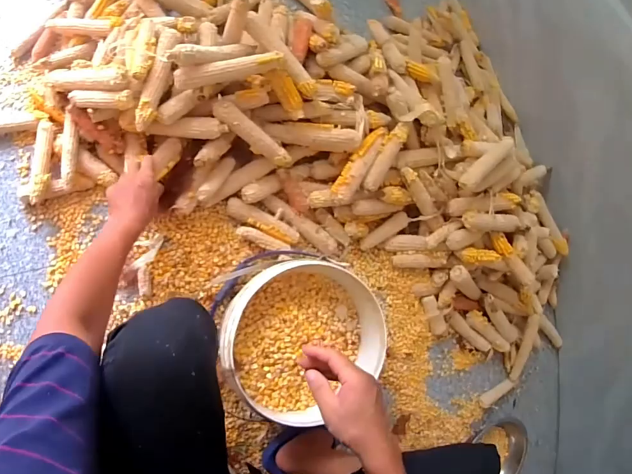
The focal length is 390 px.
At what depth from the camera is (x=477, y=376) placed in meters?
1.013

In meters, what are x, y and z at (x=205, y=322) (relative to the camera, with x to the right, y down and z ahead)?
(-0.109, 0.086, 0.376)

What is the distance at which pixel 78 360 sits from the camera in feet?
0.931

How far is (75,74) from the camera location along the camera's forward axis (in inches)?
23.46

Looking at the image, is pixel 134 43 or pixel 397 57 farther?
pixel 397 57

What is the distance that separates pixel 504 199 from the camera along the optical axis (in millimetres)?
840

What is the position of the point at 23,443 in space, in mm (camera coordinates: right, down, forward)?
(-179, 140, 175)

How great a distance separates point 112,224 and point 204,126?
0.260m

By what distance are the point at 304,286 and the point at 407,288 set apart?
0.376m

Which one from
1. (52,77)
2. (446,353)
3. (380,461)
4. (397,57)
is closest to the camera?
(380,461)

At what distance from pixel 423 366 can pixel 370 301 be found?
1.352 feet

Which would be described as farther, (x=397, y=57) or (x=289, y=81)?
(x=397, y=57)

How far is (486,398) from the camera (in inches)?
39.19

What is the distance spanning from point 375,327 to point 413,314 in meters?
0.326

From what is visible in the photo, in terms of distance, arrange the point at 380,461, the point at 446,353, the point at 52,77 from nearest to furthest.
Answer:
1. the point at 380,461
2. the point at 52,77
3. the point at 446,353

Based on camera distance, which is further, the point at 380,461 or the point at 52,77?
the point at 52,77

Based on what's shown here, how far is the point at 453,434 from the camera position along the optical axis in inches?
37.63

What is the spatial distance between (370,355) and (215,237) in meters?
0.381

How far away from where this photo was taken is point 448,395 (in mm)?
961

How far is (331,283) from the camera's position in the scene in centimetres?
66.1

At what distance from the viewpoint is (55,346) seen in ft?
0.929

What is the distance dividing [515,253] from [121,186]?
2.804 ft

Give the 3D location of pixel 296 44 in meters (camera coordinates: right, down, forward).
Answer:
(-0.025, -0.374, 0.705)
